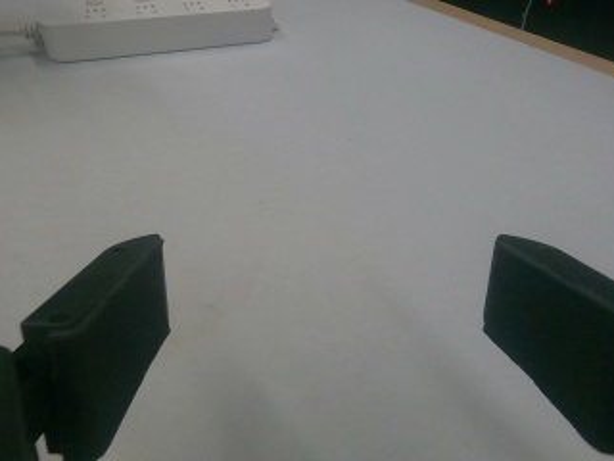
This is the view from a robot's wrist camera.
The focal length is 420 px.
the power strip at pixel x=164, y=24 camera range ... 35.3 centimetres.
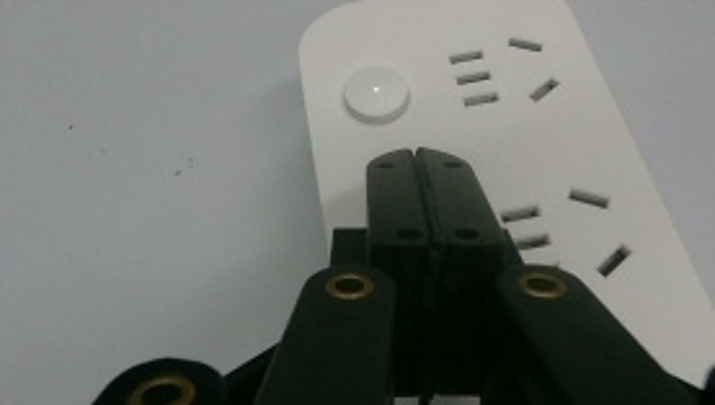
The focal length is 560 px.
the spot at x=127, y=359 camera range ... 13.7 centimetres.
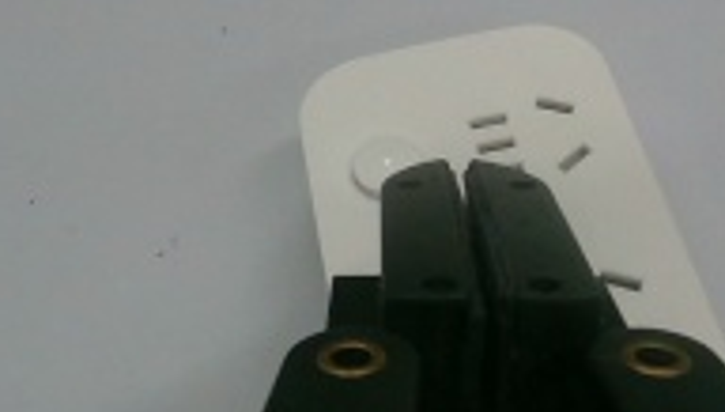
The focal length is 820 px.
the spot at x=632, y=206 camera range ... 15.6 centimetres.
